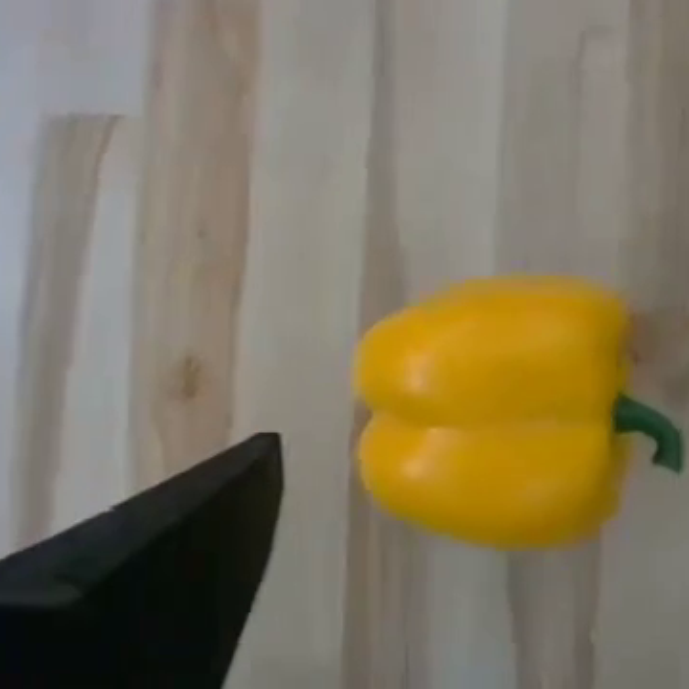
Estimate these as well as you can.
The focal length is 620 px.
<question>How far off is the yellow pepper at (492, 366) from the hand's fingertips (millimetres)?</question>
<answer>46</answer>
